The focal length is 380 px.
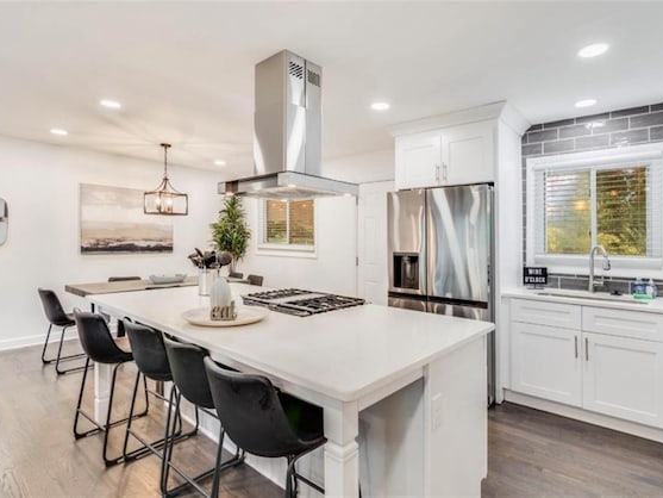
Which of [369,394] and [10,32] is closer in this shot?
[369,394]

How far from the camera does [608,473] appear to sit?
2233mm

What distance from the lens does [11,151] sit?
4.59 metres

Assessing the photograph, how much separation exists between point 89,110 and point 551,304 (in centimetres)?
435

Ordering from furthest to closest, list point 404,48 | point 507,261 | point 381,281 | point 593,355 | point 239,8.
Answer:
1. point 381,281
2. point 507,261
3. point 593,355
4. point 404,48
5. point 239,8

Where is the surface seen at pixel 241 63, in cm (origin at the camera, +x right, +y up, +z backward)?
(-60, 124, -257)

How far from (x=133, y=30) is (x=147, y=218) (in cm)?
404

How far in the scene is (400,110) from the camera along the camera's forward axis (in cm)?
340

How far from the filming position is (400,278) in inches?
143

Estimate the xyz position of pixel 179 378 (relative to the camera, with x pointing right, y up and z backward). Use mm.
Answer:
(-697, -592, -1758)

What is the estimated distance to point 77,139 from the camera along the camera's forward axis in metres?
4.64

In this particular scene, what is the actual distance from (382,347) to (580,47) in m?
2.15

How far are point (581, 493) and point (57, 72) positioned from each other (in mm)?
4226

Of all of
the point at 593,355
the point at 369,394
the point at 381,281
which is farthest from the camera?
the point at 381,281

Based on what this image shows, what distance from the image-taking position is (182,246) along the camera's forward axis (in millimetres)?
6270

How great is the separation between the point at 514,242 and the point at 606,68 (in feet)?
5.12

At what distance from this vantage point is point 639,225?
10.4 feet

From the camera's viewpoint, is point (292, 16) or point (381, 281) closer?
point (292, 16)

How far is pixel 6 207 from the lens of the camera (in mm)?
4555

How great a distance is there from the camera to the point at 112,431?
272 cm

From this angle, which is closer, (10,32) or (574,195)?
(10,32)

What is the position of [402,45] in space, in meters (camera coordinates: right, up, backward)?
(0.43, 1.23, -2.30)

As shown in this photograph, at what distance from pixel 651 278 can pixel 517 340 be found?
1.16 metres
